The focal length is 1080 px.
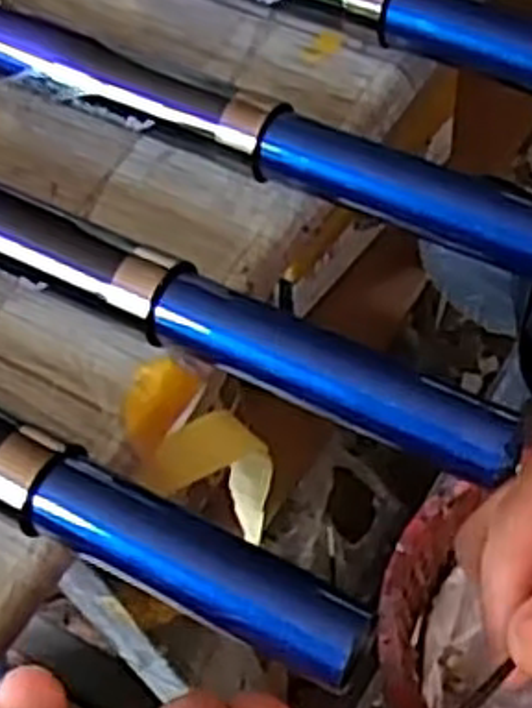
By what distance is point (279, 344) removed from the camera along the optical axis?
22.5cm

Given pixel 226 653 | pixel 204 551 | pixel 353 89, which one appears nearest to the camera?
pixel 204 551

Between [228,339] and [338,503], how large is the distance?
0.86 m

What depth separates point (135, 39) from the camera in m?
0.30

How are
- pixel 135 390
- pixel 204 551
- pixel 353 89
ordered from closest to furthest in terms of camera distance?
pixel 204 551 → pixel 135 390 → pixel 353 89

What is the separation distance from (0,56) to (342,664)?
179mm

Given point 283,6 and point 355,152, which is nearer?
point 355,152

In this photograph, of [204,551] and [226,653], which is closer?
[204,551]

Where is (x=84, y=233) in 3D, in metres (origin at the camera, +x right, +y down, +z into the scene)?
(-0.040, -0.027, 0.244)

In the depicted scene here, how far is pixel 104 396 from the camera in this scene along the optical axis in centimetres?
24.0

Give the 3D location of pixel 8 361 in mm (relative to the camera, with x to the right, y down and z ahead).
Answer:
(-57, 2, 249)

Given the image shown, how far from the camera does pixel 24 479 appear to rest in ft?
0.71

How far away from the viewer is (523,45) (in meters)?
0.26

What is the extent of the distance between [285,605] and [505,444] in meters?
0.05

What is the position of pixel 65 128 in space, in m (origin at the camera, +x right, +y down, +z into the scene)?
(-0.051, -0.058, 0.285)

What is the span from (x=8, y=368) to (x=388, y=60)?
124 millimetres

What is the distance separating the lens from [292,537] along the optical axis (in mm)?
1013

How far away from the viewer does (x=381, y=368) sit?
0.22 metres

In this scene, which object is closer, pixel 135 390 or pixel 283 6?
pixel 135 390

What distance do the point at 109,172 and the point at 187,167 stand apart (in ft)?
0.07

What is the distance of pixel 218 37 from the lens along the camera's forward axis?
0.29 m

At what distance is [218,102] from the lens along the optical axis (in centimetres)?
25.9
